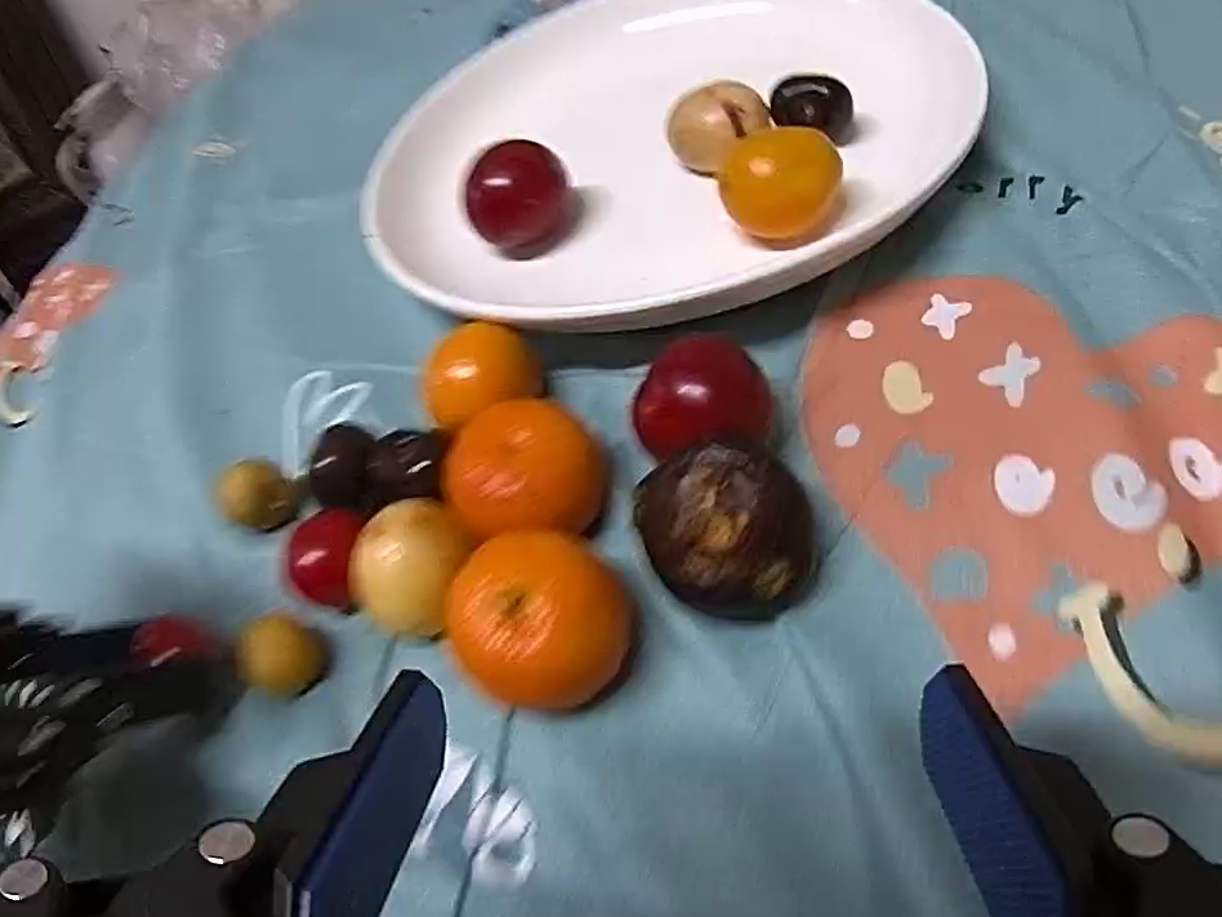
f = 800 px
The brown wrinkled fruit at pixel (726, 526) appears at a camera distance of 0.184 metres.
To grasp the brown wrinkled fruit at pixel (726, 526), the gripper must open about 0.041 metres.
